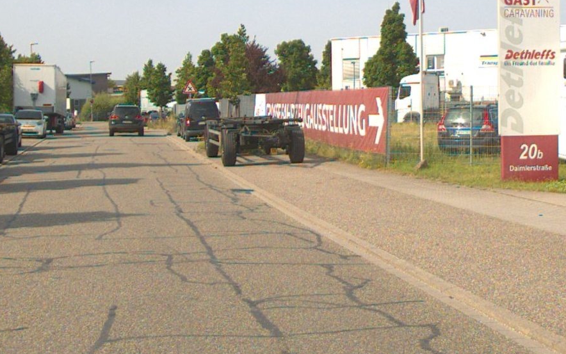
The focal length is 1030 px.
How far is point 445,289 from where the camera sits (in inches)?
383

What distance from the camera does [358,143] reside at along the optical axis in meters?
30.2

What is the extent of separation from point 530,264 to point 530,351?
3598 mm

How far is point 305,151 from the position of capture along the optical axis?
3077cm

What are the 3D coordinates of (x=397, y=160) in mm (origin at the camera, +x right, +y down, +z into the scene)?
(2972, -392, 26622)

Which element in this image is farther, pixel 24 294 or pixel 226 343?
pixel 24 294

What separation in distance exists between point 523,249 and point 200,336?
5.17m

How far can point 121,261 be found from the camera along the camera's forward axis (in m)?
11.5

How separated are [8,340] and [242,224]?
324 inches

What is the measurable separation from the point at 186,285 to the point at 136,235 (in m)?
4.36

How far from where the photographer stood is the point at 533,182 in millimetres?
20038

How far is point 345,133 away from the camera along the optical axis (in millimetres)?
31463

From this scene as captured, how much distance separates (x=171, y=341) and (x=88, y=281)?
3063 mm

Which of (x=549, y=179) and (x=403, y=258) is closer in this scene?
(x=403, y=258)

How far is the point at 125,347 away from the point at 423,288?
139 inches

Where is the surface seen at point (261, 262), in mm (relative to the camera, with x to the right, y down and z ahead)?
(-235, 890, 11392)

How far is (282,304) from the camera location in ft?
29.2

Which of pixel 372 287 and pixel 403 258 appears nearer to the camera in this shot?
pixel 372 287

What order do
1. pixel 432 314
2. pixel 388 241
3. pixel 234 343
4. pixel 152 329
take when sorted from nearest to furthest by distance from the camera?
pixel 234 343 → pixel 152 329 → pixel 432 314 → pixel 388 241

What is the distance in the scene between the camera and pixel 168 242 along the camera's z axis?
43.9 feet

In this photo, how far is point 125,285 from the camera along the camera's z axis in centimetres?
993

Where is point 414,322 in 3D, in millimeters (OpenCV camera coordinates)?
(1032, 1085, 8137)

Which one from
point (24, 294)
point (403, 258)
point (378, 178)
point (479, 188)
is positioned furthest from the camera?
point (378, 178)
